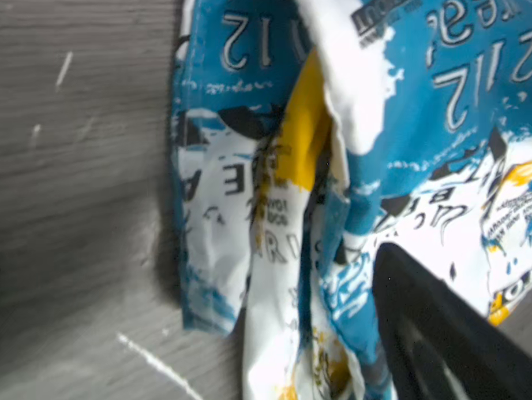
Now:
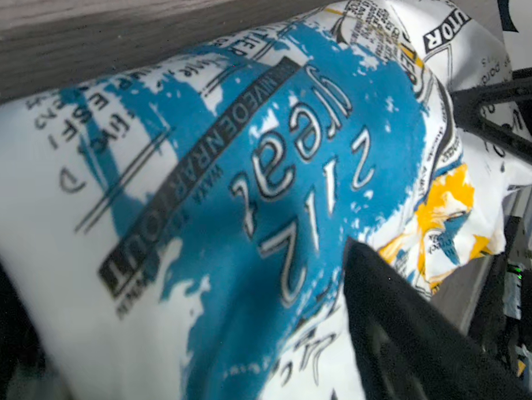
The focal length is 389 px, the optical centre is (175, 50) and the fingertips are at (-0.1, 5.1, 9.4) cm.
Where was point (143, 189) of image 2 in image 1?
out of view
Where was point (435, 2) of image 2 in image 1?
out of view
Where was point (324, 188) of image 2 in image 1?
[489, 63]
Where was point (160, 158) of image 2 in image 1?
out of view
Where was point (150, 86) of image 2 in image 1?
out of view
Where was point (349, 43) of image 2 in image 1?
out of view
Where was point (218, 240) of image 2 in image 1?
[413, 49]
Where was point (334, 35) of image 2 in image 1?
out of view
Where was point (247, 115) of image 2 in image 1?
out of view
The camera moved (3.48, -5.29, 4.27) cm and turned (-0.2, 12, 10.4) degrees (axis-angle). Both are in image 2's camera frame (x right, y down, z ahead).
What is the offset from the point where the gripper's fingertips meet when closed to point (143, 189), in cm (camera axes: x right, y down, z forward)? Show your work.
Same point in image 1: out of view, so can't triangulate
Depth by eye ≈ 7.5 cm
Right of the camera ≈ -0.6 cm
Down from the camera ≈ 2.5 cm
Offset = (right, down, depth) − fingertips = (-0.6, 2.5, 7.5) − (-0.1, 5.1, 9.4) = (-0.5, -2.6, -1.9) cm
Between the fingers? no
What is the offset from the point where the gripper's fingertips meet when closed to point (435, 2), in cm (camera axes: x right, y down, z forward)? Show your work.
Same point in image 1: out of view, so can't triangulate
Depth by eye ≈ 21.4 cm
Right of the camera ≈ 14.3 cm
Down from the camera ≈ -2.4 cm
Offset = (right, down, depth) − fingertips = (14.3, -2.4, 21.4) − (-0.1, 5.1, 9.4) = (14.4, -7.5, 12.0) cm
Between the fingers? no
